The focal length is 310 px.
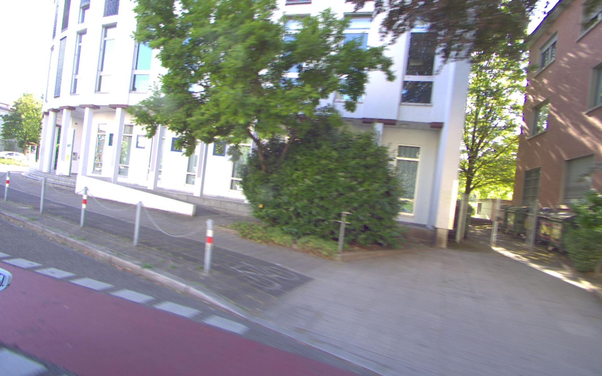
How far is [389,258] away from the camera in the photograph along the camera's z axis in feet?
25.2

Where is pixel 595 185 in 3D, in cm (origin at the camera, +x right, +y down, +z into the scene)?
(1045, -39, 1104)

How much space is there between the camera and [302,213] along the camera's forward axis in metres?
7.33

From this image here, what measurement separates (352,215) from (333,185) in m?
0.79

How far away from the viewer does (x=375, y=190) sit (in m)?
7.05

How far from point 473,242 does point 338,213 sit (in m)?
7.34

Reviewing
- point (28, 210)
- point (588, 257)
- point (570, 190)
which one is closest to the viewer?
point (588, 257)

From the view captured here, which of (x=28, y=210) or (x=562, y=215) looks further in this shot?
(x=562, y=215)

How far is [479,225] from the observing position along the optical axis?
1939 centimetres

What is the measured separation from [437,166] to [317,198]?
6244 mm

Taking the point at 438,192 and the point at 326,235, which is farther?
the point at 438,192

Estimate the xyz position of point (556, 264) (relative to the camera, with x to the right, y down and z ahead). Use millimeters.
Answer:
(7621, 1955, 9272)

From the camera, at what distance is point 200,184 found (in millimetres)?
13177

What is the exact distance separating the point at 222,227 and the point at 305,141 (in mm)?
3529

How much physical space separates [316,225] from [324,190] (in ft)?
3.71

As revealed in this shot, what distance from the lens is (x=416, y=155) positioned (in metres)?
12.4

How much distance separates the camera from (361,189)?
7077 mm

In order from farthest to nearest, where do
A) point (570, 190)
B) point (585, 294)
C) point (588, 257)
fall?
point (570, 190)
point (588, 257)
point (585, 294)

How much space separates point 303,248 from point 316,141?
2534 mm

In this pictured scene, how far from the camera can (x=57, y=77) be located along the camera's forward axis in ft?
58.1

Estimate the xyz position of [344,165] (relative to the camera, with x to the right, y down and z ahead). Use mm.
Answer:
(981, -693, 7189)

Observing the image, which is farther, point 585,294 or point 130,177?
point 130,177

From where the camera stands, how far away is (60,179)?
16404 mm
